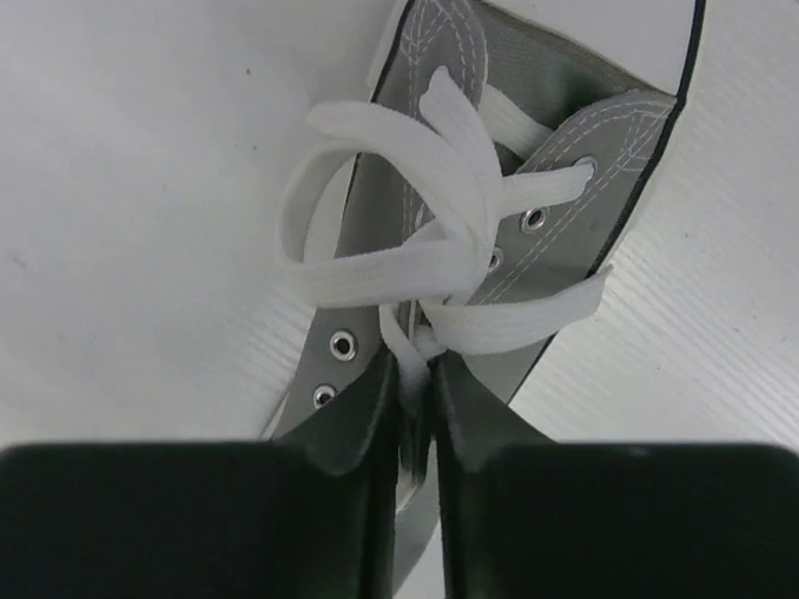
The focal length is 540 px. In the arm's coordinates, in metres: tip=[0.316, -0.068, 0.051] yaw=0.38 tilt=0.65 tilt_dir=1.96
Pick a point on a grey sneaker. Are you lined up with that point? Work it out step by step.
Grey sneaker: at (546, 44)
Spot straight below the gripper: (417, 302)
Gap right in the image ≈ 0.033 m
Gap up in the image ≈ 0.077 m
Image right, in the arm's axes = (cos(yaw), sin(yaw)) = (cos(0.38), sin(0.38)) = (0.929, 0.371)
Image up, in the arm's axes = (-sin(yaw), cos(yaw)) = (-0.371, 0.929)
Move = gap right × image right + gap up × image up = 0.033 × (0.929, 0.371) + 0.077 × (-0.371, 0.929) = (0.002, 0.084) m
Goal = tip + move = (0.316, -0.068) + (0.002, 0.084) = (0.318, 0.016) m
Distance to move = √(0.002² + 0.084²) = 0.084 m
Lined up (within 0.02 m)? 0.084 ≥ 0.02, so no
